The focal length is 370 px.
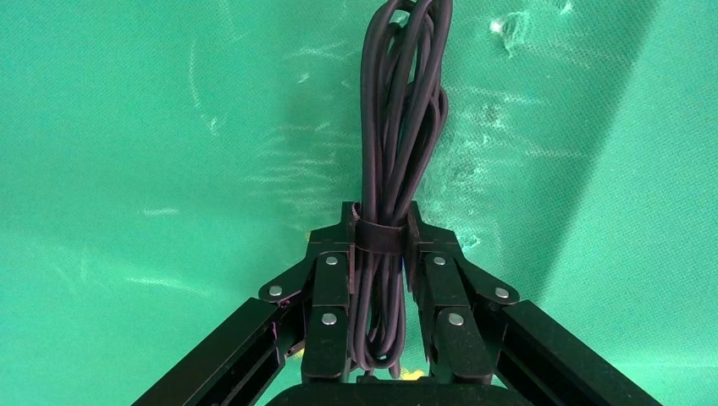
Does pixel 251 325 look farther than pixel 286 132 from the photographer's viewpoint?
No

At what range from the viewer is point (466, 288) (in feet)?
0.375

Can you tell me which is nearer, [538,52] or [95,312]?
[538,52]

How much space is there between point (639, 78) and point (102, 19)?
235mm

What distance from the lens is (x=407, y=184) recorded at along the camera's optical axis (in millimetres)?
146

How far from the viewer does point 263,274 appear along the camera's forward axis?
7.49 inches

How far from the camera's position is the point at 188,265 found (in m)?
0.193

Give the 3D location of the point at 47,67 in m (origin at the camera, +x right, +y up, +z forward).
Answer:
(-0.147, 0.066, 0.172)

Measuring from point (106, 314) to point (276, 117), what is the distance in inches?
5.90

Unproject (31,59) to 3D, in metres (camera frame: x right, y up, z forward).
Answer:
(-0.154, 0.069, 0.171)

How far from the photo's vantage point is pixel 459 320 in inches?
3.68

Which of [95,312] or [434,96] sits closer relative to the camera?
[434,96]

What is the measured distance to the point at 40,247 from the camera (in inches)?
7.77

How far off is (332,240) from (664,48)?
15.5 centimetres

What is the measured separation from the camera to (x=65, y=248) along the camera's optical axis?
19.6 centimetres

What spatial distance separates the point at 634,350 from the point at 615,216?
0.239 feet

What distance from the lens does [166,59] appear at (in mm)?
167
